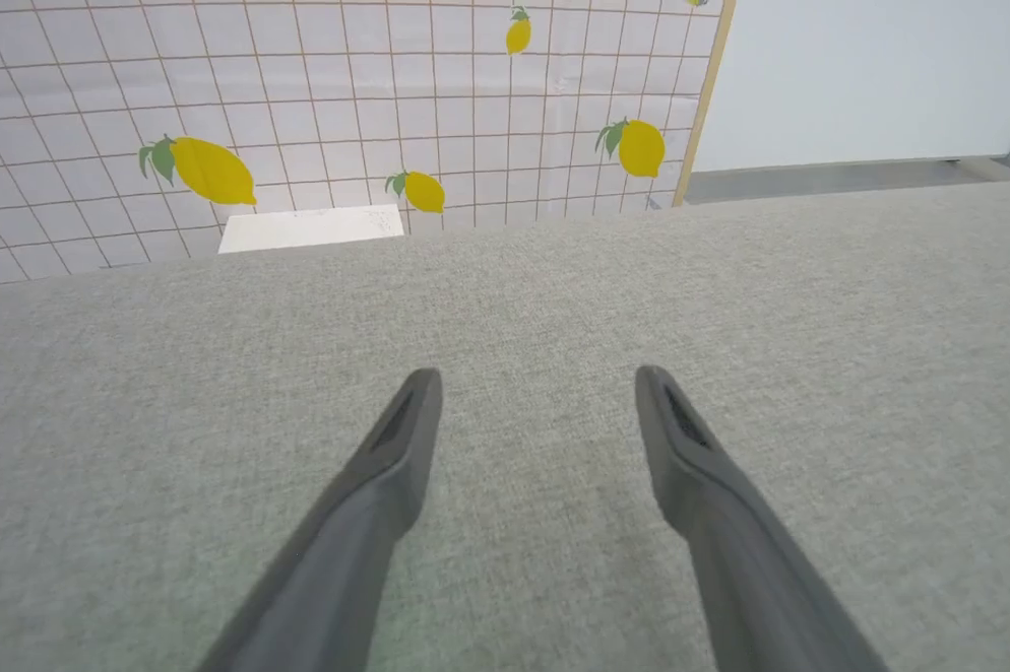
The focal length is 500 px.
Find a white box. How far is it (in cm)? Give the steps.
Position in the image: (313, 229)
Edges: (223, 235), (400, 218)
Span in pixels = sqrt((400 - 223)^2 + (235 - 218)^2) = 178 px
True span ≈ 20.8 cm
Depth = focal length * true span / span in pixels = 500 * 20.8 / 178 = 58.4 cm
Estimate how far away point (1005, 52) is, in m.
0.999
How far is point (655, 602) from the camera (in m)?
0.098
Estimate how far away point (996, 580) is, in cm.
10.0
